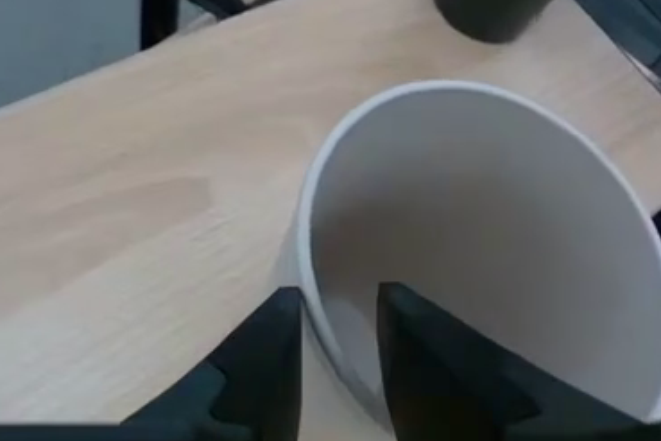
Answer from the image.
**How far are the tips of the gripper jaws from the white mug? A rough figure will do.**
Approx. 71mm

